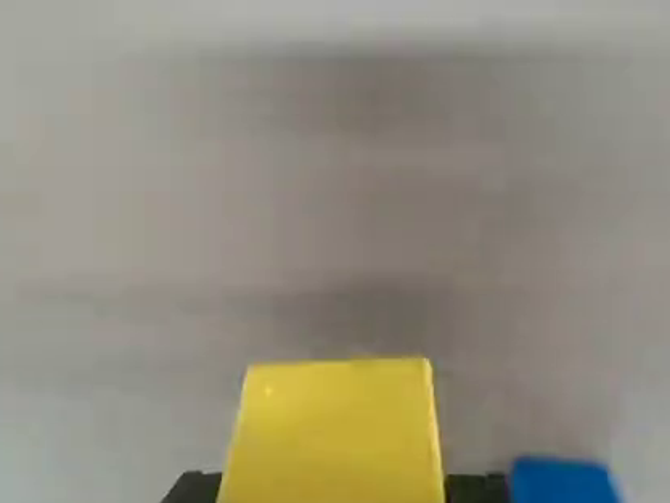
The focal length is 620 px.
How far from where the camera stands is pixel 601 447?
307 millimetres

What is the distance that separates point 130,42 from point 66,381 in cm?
16.8

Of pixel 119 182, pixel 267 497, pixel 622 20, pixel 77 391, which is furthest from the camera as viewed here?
pixel 77 391

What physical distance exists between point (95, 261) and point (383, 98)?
0.143 m

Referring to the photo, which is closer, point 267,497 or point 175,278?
point 267,497

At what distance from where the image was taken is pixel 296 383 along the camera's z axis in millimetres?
150

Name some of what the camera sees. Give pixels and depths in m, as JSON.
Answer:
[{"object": "yellow cube", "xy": [336, 463], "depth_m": 0.126}]

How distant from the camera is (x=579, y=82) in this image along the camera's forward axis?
0.762 ft

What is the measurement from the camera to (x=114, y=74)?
24.6cm

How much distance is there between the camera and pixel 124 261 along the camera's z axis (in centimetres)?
27.9

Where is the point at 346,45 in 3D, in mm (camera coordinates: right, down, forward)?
(5, -75, 234)

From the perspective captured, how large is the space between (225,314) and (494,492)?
18.4cm

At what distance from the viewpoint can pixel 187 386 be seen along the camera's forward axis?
1.007ft

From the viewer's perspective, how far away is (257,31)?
0.235m

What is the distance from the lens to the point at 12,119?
256 mm

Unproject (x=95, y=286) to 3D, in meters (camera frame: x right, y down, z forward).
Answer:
(-0.107, 0.016, 0.286)

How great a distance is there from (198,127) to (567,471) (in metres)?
0.244

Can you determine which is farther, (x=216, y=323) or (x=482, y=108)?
(x=216, y=323)
